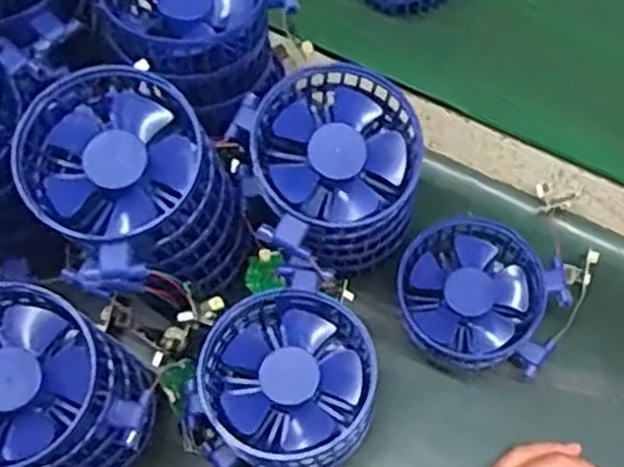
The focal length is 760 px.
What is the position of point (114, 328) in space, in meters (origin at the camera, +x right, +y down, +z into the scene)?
(-0.128, 0.063, 0.514)

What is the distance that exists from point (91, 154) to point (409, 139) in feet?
0.537

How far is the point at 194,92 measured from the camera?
458 millimetres

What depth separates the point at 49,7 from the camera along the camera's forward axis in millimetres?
475

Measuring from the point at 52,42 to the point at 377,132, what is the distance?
192 mm

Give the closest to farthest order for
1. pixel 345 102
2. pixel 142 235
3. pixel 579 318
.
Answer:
1. pixel 142 235
2. pixel 345 102
3. pixel 579 318

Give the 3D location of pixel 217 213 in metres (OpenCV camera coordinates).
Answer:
(-0.050, -0.010, 0.431)

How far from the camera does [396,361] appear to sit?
0.485 m

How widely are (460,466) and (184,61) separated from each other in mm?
287

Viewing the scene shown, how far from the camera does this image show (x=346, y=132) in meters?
0.420

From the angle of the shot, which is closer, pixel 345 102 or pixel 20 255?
pixel 345 102

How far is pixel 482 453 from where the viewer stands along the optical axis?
0.456m

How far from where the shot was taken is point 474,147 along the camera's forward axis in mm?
543

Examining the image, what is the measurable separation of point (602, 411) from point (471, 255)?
13.3cm

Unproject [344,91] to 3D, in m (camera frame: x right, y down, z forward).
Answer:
(0.019, -0.078, 0.434)

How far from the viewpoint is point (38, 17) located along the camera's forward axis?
1.550 feet

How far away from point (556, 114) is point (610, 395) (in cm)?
40.5

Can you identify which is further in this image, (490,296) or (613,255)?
(613,255)

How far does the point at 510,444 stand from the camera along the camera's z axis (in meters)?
0.458

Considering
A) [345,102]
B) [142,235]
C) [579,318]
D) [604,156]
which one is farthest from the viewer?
[604,156]

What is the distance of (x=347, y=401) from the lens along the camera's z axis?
1.348ft

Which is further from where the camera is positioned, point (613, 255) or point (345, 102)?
point (613, 255)

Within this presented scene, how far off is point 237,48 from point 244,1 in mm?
32
